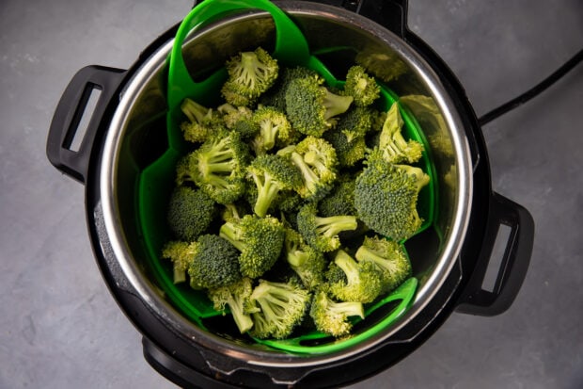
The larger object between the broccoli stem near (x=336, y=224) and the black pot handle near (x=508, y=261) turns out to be the black pot handle.
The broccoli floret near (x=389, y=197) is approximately 5.1 cm in width.
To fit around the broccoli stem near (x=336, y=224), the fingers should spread 1.2 cm.
